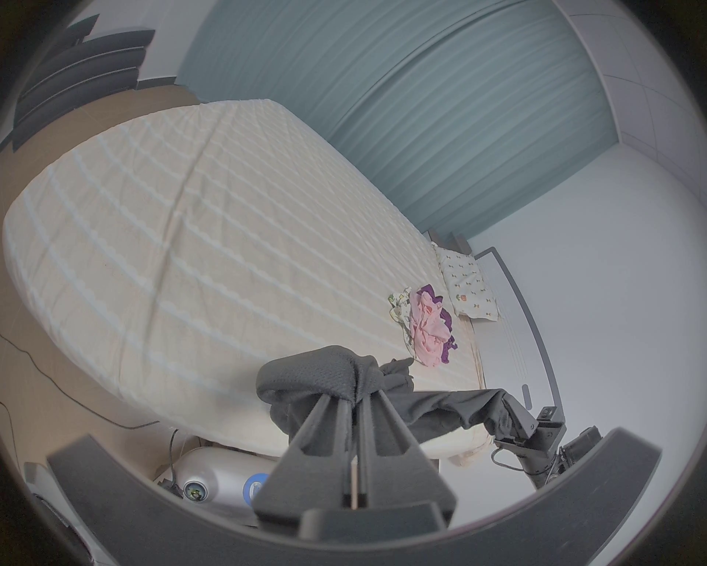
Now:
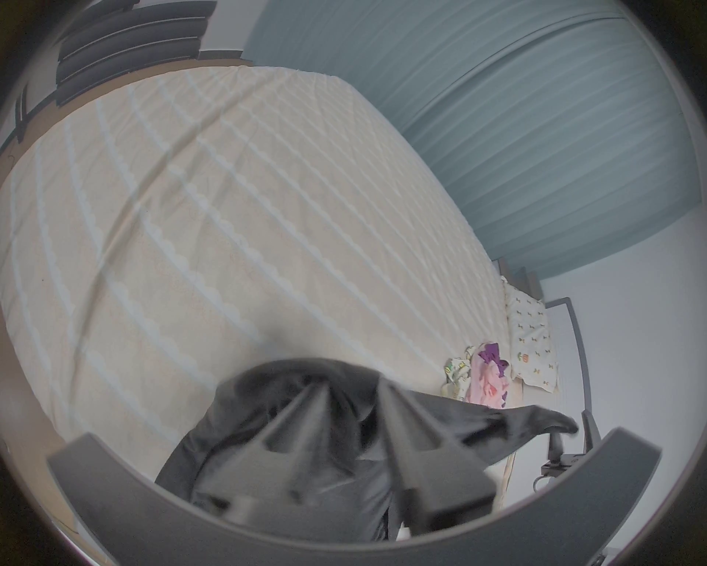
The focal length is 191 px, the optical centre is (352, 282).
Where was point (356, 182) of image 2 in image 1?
[301, 188]
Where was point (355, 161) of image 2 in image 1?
[297, 173]
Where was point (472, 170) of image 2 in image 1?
[391, 161]
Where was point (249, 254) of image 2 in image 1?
[253, 236]
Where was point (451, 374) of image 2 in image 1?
[394, 302]
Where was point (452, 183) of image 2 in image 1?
[376, 174]
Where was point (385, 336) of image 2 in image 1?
[340, 278]
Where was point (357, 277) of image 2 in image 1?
[315, 245]
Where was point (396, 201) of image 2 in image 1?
[330, 196]
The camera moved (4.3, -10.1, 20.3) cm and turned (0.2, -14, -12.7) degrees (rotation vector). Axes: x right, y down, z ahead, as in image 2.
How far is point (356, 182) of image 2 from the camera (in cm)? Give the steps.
Same point in image 1: (301, 188)
Lens distortion: too large to triangulate
Estimated depth ≈ 43.3 cm
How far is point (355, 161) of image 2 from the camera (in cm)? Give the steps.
Same point in image 1: (297, 173)
Lens distortion: too large to triangulate
Estimated depth ≈ 46.6 cm
